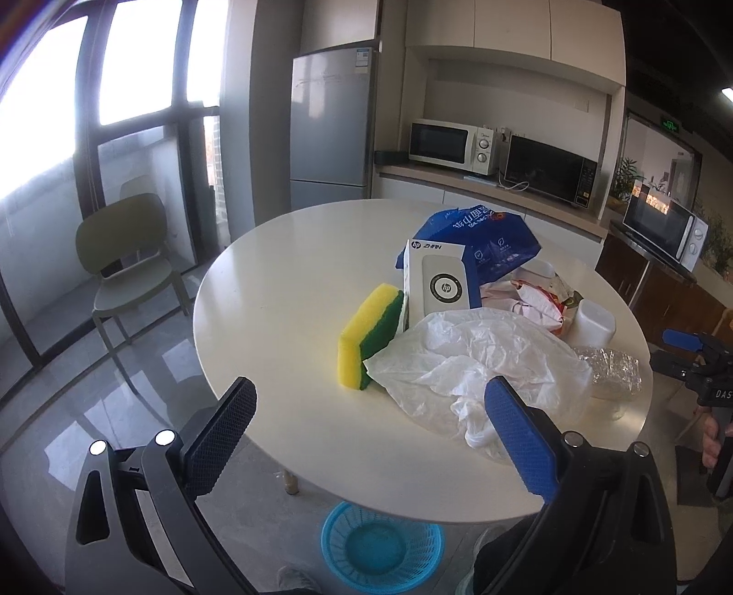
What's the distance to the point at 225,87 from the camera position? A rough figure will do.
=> 124 centimeters
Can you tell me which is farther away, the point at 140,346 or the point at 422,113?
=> The point at 422,113
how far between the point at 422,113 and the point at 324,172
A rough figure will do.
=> 77 centimeters
